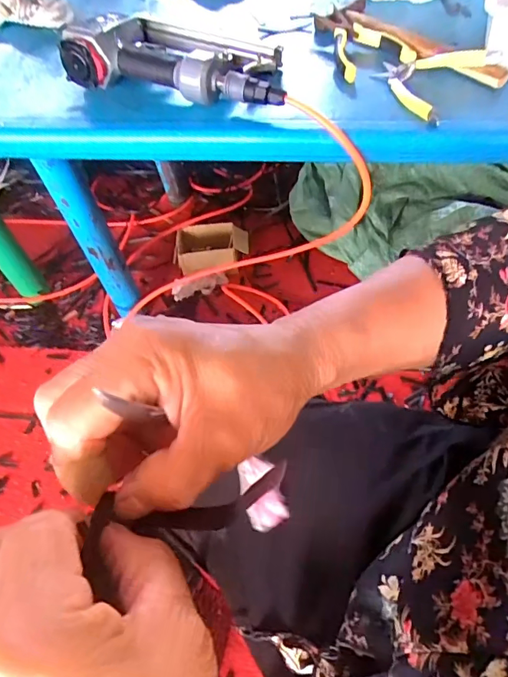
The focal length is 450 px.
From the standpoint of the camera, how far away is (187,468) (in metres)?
0.159

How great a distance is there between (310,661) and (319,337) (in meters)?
0.215

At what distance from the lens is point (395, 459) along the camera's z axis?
35.1cm

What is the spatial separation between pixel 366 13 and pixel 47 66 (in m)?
0.473

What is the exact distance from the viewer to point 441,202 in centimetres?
100.9

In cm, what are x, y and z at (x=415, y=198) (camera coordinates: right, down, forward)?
(36.6, -31.7, 102.7)

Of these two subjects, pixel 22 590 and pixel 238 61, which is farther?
pixel 238 61

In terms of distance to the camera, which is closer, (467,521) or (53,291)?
(467,521)

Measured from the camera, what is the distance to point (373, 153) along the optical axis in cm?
52.0

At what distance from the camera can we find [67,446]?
6.05 inches

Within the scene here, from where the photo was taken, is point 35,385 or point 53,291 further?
point 53,291

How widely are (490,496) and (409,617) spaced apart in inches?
3.00

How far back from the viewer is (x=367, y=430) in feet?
1.230

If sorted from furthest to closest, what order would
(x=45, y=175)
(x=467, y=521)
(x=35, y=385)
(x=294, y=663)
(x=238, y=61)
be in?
(x=35, y=385) → (x=45, y=175) → (x=238, y=61) → (x=294, y=663) → (x=467, y=521)

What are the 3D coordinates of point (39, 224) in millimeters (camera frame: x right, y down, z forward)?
(-593, -315, 1266)

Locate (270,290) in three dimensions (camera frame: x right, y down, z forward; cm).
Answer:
(3.9, -11.5, 108.1)

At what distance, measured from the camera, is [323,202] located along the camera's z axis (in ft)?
3.859

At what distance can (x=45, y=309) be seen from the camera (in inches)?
42.83

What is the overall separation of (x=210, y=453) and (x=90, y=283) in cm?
102.3

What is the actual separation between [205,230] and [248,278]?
0.156 metres

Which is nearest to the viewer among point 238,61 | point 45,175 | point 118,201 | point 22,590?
point 22,590

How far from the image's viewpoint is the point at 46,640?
0.103 m

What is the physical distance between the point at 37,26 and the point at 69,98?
0.234 m
